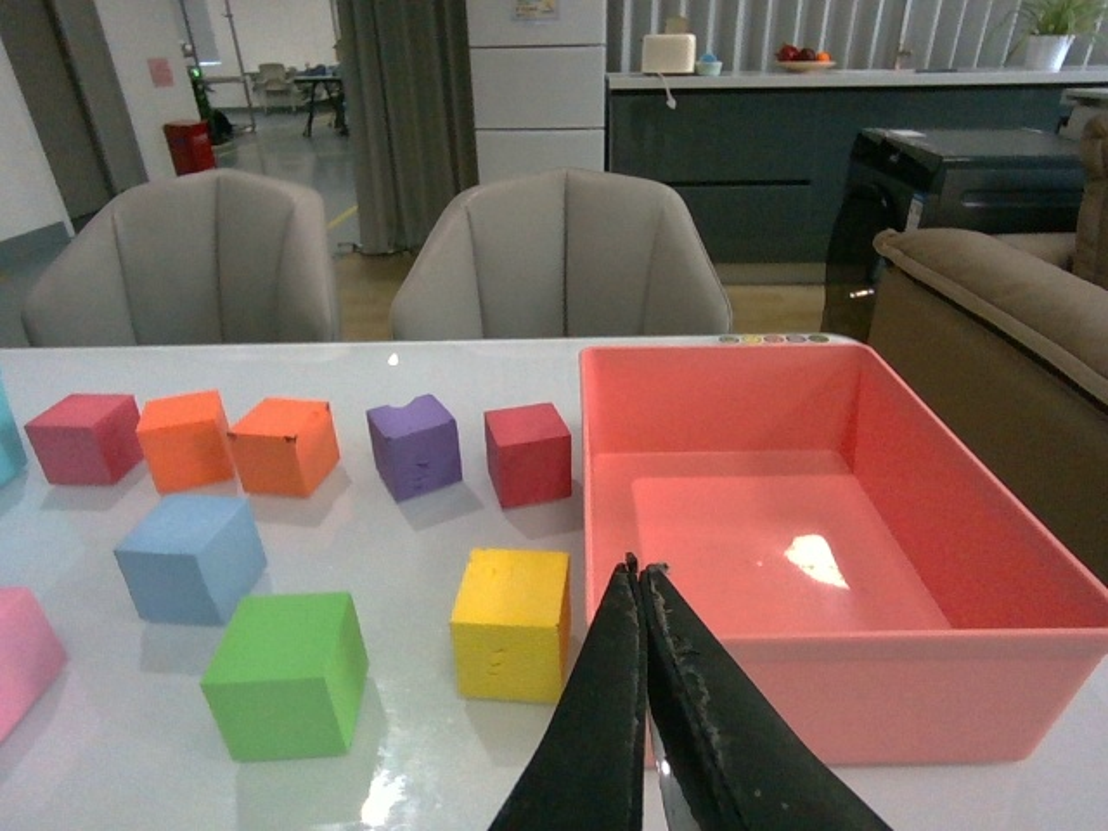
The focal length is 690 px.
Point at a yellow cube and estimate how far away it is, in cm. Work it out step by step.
Location: (515, 625)
Endpoints: (507, 700), (513, 549)
Size in the image = sqrt((513 - 507)^2 + (700 - 549)^2) = 151 px
Actual size: about 8.5 cm
Depth = focal length * actual size / size in the image = 690 * 8.5 / 151 = 38.8 cm
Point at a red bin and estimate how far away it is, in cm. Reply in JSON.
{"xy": [970, 695], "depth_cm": 32.2}
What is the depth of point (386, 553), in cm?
51.8
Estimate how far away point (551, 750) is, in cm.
6.5
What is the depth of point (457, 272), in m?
0.998
